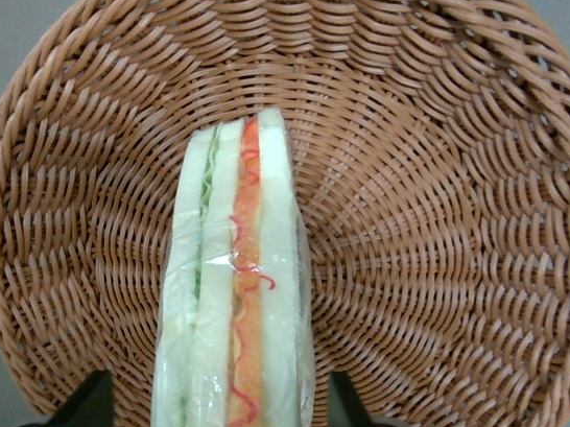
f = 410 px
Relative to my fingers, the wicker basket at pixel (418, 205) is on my right.
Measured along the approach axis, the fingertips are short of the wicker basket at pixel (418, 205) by 54 mm.
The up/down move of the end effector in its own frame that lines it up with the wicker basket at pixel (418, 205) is 68 mm up.
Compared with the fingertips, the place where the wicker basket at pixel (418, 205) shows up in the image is higher.
